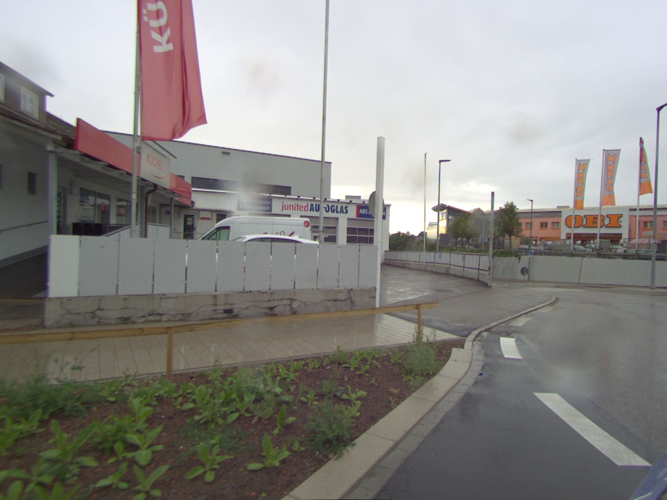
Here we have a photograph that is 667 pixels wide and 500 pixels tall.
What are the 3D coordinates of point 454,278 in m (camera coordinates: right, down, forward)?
(5.91, 1.37, 20.05)

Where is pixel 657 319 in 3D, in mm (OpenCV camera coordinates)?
(7683, 1596, 9534)

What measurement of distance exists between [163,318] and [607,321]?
30.6 ft

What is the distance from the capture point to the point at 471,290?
49.8 ft

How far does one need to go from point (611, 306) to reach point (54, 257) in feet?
46.2

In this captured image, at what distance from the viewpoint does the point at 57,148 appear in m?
8.64

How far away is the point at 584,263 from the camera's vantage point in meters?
34.3

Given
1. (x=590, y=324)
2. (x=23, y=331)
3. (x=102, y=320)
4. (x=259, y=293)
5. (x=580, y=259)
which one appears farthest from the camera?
(x=580, y=259)

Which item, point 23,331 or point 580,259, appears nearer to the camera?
point 23,331

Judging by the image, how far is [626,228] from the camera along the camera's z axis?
210ft

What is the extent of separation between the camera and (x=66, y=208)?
644 inches

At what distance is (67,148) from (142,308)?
433cm

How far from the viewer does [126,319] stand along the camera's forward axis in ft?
22.3

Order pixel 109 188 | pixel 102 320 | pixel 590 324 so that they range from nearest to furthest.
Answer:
pixel 102 320 < pixel 590 324 < pixel 109 188

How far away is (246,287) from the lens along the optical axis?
789 centimetres

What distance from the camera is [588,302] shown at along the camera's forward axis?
12.9m

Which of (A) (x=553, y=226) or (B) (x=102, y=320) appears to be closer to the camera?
(B) (x=102, y=320)

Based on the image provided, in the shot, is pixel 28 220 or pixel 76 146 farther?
pixel 28 220

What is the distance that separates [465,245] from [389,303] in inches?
2429

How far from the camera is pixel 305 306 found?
27.6ft

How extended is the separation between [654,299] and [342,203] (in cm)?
2180

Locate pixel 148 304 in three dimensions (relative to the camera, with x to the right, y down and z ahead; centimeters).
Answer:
(-304, 87, 695)

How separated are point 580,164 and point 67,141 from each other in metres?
39.6
